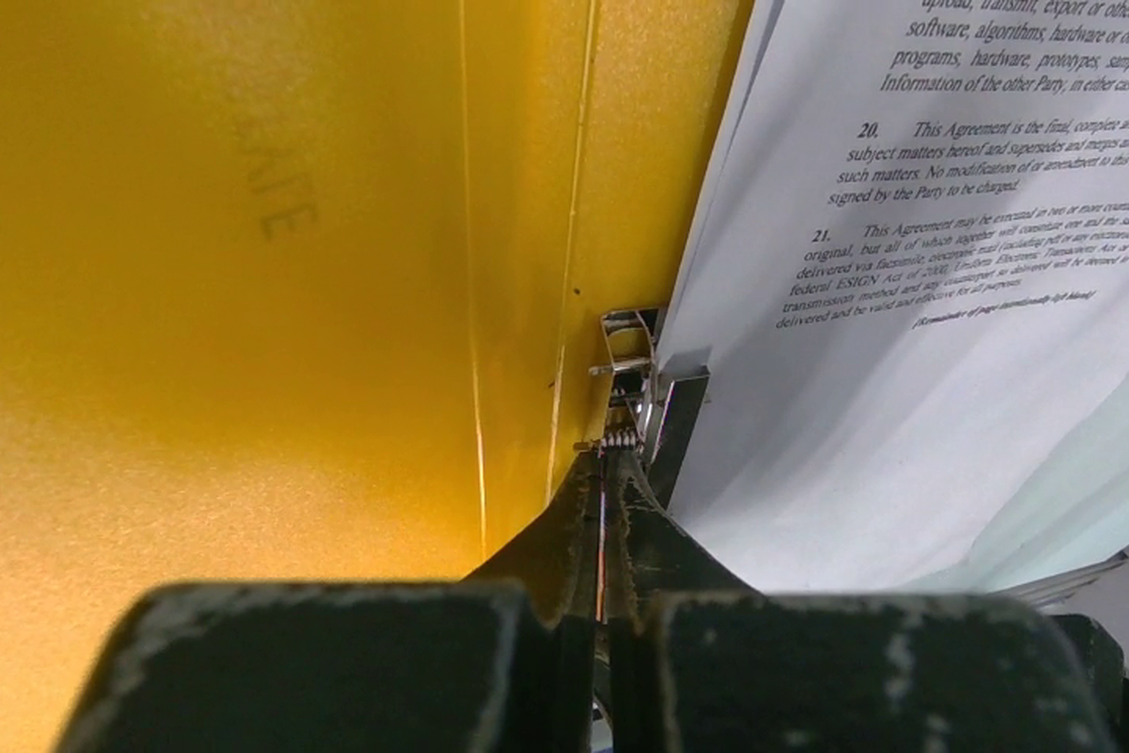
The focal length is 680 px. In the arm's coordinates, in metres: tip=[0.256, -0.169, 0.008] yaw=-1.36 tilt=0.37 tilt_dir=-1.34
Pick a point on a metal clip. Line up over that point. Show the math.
Metal clip: pixel (632, 369)
Going straight down, the gripper lands at: (596, 449)
Offset right in the picture: about 0.009 m
Offset up in the picture: about 0.023 m
Picture right, in the arm's axes = (cos(yaw), sin(yaw)) = (cos(-1.36), sin(-1.36)) = (0.209, -0.978)
Picture up, in the arm's axes = (-sin(yaw), cos(yaw)) = (0.978, 0.209)
Move = offset right * picture right + offset up * picture up = 0.009 * (0.209, -0.978) + 0.023 * (0.978, 0.209) = (0.024, -0.004) m
Goal = tip + move = (0.256, -0.169) + (0.024, -0.004) = (0.280, -0.173) m
Length of the move = sqrt(0.024^2 + (-0.004)^2) = 0.024 m
Already lined up (within 0.02 m)? 0.024 >= 0.02, so no
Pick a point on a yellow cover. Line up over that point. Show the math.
Yellow cover: pixel (254, 314)
Going straight down, the gripper lands at: (596, 449)
Offset right in the picture: about -0.049 m
Offset up in the picture: about 0.061 m
Picture right, in the arm's axes = (cos(yaw), sin(yaw)) = (cos(-1.36), sin(-1.36)) = (0.209, -0.978)
Picture up, in the arm's axes = (-sin(yaw), cos(yaw)) = (0.978, 0.209)
Move = offset right * picture right + offset up * picture up = -0.049 * (0.209, -0.978) + 0.061 * (0.978, 0.209) = (0.049, 0.061) m
Goal = tip + move = (0.256, -0.169) + (0.049, 0.061) = (0.305, -0.108) m
Length of the move = sqrt(0.049^2 + 0.061^2) = 0.078 m
Already lined up (within 0.02 m)? 0.078 >= 0.02, so no
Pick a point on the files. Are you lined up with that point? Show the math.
Files: pixel (962, 236)
Going straight down, the gripper lands at: (596, 449)
Offset right in the picture: about 0.092 m
Offset up in the picture: about 0.030 m
Picture right, in the arm's axes = (cos(yaw), sin(yaw)) = (cos(-1.36), sin(-1.36)) = (0.209, -0.978)
Picture up, in the arm's axes = (-sin(yaw), cos(yaw)) = (0.978, 0.209)
Move = offset right * picture right + offset up * picture up = 0.092 * (0.209, -0.978) + 0.030 * (0.978, 0.209) = (0.049, -0.084) m
Goal = tip + move = (0.256, -0.169) + (0.049, -0.084) = (0.305, -0.253) m
Length of the move = sqrt(0.049^2 + (-0.084)^2) = 0.097 m
Lined up (within 0.02 m)? 0.097 >= 0.02, so no
